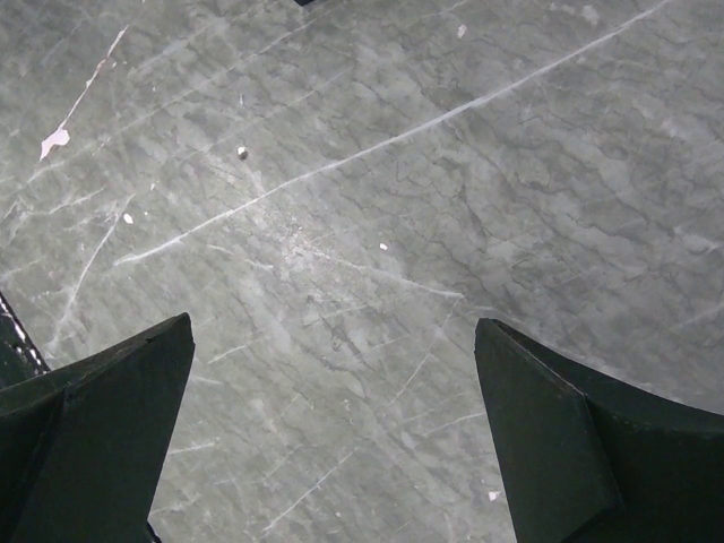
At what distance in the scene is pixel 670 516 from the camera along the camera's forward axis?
63 mm

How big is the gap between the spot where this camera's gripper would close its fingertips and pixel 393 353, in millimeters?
111

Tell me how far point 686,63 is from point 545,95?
2.11 inches

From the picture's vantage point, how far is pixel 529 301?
0.229m

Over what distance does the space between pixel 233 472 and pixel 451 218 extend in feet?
0.660

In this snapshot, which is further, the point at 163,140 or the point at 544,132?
the point at 163,140

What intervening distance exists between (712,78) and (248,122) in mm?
217

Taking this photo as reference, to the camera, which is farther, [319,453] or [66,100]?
[66,100]

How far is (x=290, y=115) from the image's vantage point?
0.263m

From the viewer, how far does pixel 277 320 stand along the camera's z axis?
0.277 meters

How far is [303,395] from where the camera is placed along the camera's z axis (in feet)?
0.904

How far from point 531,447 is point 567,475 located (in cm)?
1.7

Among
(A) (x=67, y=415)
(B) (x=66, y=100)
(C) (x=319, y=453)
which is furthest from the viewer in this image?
(B) (x=66, y=100)

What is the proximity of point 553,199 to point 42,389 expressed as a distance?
20.3 centimetres

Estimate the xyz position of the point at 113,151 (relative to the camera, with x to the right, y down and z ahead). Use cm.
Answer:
(-15.9, -7.7, 31.0)

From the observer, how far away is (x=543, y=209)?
0.732 feet

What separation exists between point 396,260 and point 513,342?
5.34 inches

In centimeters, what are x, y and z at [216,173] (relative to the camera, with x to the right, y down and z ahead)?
(-8.5, -5.7, 28.3)

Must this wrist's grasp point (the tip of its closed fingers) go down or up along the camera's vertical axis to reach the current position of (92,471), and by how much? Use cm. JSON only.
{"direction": "down", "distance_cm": 2.0}

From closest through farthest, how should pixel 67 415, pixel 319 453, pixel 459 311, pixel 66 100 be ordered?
pixel 67 415, pixel 459 311, pixel 319 453, pixel 66 100

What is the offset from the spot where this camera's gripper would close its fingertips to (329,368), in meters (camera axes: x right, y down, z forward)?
(-0.009, 0.035, 0.119)

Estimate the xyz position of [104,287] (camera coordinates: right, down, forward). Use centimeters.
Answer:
(-17.2, 1.1, 32.3)

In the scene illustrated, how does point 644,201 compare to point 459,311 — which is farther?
point 459,311

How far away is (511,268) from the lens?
0.755 ft

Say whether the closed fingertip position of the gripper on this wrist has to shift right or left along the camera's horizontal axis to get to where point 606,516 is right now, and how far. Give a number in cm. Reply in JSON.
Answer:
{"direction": "right", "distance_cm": 4.6}

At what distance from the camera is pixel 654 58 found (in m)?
0.202

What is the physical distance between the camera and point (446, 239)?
24.0cm
